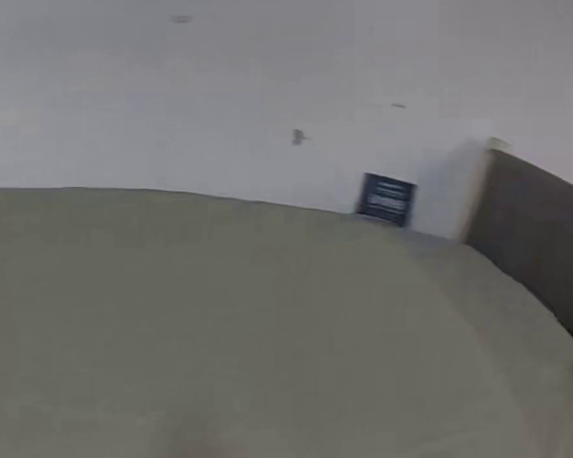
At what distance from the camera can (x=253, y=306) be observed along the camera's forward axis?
1.636ft

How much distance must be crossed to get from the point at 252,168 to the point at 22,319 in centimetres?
77.1

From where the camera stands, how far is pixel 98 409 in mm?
273

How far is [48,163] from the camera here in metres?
0.903

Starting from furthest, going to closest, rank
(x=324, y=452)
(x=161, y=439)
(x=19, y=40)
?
(x=19, y=40) > (x=324, y=452) > (x=161, y=439)

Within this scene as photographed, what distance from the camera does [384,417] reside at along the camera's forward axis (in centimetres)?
36.4

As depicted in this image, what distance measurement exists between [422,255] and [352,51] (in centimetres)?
56.1

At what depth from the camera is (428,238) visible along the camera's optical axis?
1040 mm

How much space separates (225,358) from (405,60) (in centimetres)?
98.3

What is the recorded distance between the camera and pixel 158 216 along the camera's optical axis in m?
0.761

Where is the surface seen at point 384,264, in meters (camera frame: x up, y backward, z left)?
(-0.064, -0.755, -0.202)

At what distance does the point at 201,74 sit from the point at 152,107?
15.7cm

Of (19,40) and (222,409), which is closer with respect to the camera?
(222,409)

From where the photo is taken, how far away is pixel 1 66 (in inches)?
30.56

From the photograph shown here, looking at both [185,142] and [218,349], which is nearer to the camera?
[218,349]

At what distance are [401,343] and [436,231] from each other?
814 millimetres

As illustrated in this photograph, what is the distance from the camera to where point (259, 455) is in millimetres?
280

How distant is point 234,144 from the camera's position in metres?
1.010

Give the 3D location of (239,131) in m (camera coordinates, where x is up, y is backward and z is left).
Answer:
(0.265, -0.998, 0.115)

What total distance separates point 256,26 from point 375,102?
372 millimetres

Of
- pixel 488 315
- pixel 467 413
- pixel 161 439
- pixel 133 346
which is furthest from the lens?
pixel 488 315

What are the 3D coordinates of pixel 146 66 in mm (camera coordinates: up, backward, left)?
(442, -885, 326)

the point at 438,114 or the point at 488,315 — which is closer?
the point at 488,315
